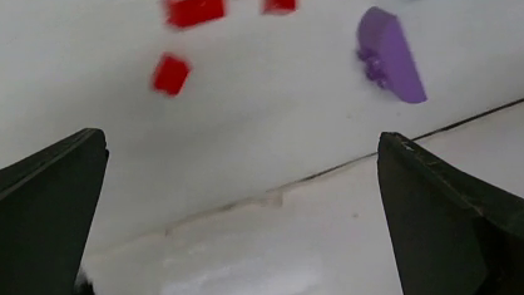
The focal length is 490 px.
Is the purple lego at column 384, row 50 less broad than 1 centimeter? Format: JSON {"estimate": false}
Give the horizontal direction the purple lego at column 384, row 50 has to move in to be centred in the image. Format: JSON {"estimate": "left"}
